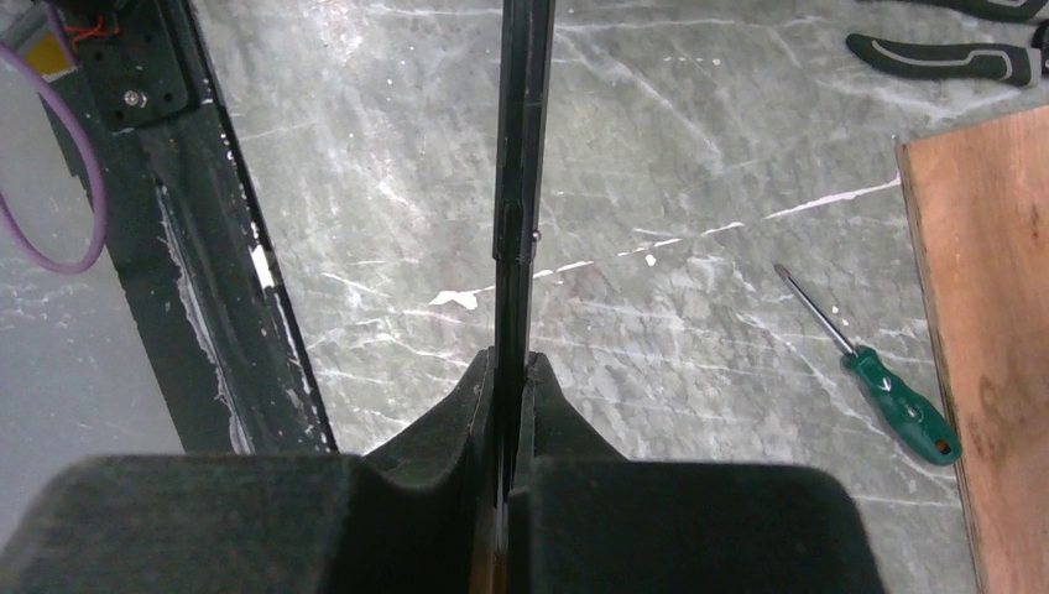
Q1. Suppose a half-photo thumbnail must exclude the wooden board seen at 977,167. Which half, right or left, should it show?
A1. left

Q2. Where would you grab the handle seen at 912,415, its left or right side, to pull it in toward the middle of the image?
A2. left

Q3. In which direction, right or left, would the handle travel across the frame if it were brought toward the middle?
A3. left

